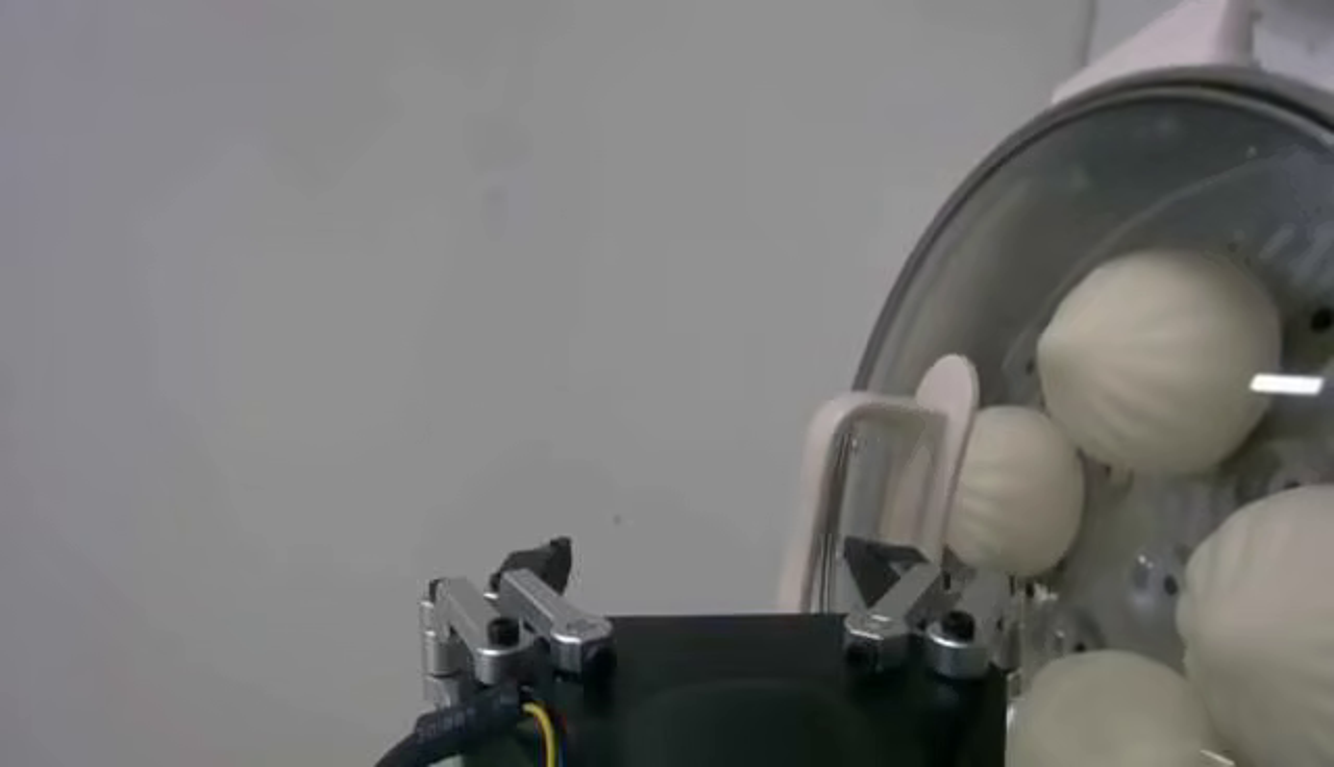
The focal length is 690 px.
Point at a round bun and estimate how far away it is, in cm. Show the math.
Pixel: (1159, 336)
Opposite edges: (1157, 251), (1157, 472)
Size in pixels = 472 − 251 = 221 px
Actual size ≈ 7.5 cm
Depth = focal length × actual size / size in pixels = 690 × 7.5 / 221 = 23.4 cm
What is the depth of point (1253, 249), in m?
0.231
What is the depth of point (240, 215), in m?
0.489
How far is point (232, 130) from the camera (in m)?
0.486
